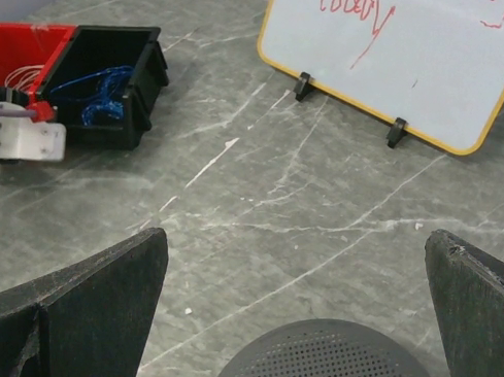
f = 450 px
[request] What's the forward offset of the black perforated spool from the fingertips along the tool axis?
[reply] 3.7 cm
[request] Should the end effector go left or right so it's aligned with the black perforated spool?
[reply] right
